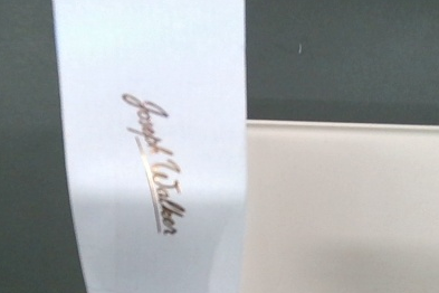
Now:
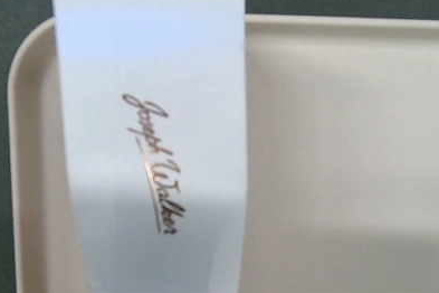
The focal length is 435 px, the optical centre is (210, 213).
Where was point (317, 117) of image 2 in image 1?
[271, 166]
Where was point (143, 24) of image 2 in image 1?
moved
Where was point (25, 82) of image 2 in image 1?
hidden
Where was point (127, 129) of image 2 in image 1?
moved
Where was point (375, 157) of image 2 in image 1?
[300, 185]
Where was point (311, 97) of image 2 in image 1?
[268, 156]
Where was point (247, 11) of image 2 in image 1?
hidden
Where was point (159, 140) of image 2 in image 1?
moved
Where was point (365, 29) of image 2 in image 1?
[294, 124]
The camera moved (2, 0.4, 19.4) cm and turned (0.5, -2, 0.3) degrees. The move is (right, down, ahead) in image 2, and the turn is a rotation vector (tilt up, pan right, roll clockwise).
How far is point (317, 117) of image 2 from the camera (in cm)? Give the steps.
Match in image 1: (271, 166)
Lens distortion: small
With the camera's turn undone = (271, 166) rotated by (-0.5, 2, -0.3) degrees = (286, 169)
Parallax in y = 169 − 117 = 52 px
Pixels from centre = 169 − 213 = -44 px
Depth = (focal length × move down − pixels from centre × move ahead) ÷ parallax = (435 × 0.4 − (-44) × 19.4) ÷ 52 = (174 − (-853.6)) ÷ 52 = 1027.6 ÷ 52 = 19.8 cm
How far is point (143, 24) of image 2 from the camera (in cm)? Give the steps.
Match in image 1: it moved, so can't triangulate
Estimated depth ≈ 9.0 cm
